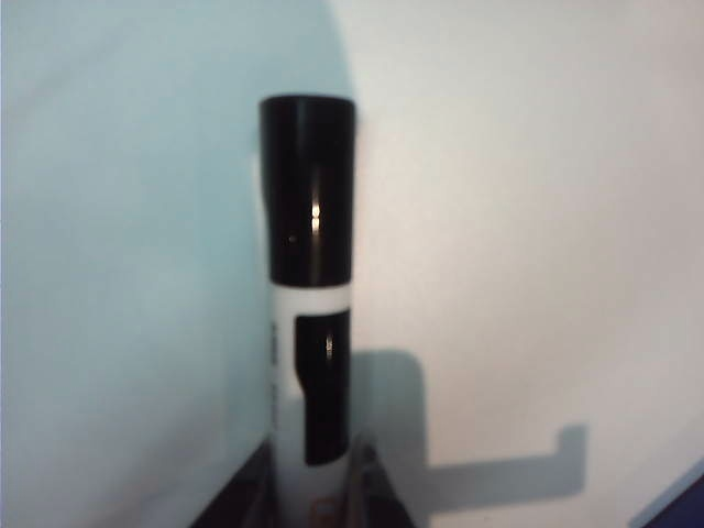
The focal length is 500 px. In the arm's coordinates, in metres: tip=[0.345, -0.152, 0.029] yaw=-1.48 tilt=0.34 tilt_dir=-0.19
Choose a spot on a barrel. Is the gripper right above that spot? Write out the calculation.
Barrel: pixel (309, 330)
Where the gripper would land: (312, 465)
Error right in the picture ~ 0.000 m
Error up in the picture ~ 0.028 m
Picture right, in the arm's axes = (cos(yaw), sin(yaw)) = (cos(-1.48), sin(-1.48)) = (0.091, -0.996)
Picture up, in the arm's axes = (-sin(yaw), cos(yaw)) = (0.996, 0.091)
Move = error right * picture right + error up * picture up = 0.000 * (0.091, -0.996) + 0.028 * (0.996, 0.091) = (0.028, 0.003) m
Goal = tip + move = (0.345, -0.152) + (0.028, 0.003) = (0.373, -0.149) m
Distance to move = sqrt(0.028**2 + 0.003**2) = 0.028 m
Lined up (within 0.02 m)? 0.028 >= 0.02, so no
